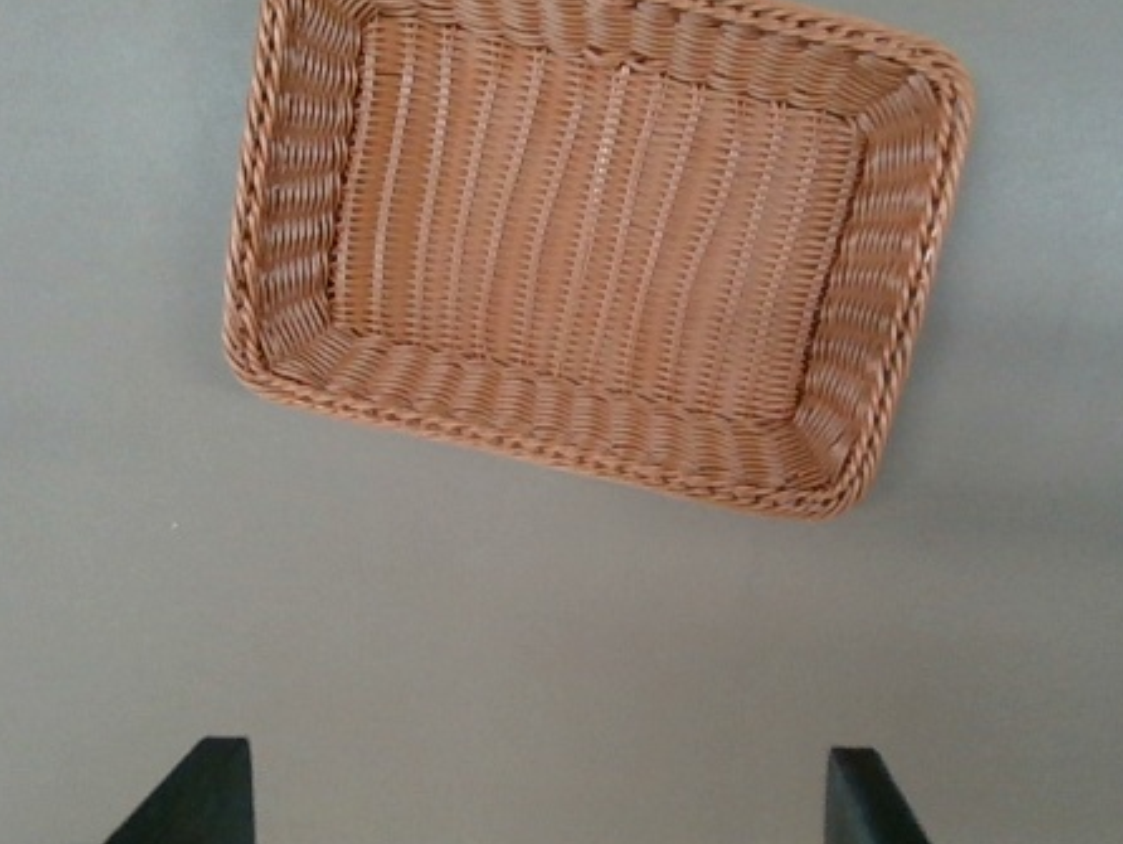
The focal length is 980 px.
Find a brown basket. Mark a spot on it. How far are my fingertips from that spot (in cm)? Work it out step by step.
Where the fingertips would meet: at (540, 800), depth ≈ 16.4 cm
Brown basket: at (603, 217), depth ≈ 53.8 cm
Ahead = object depth - fingertip depth = 53.8 - 16.4 = 37.4 cm
Right of the fingertips ≈ 1.1 cm
Down from the fingertips ≈ -18.0 cm
Distance = √(ahead² + right² + down²) = √(37.4² + 1.1² + (-18.0)²) = 41.5 cm
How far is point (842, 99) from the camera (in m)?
0.51
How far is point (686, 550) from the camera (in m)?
0.58
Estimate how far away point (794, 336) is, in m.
0.55
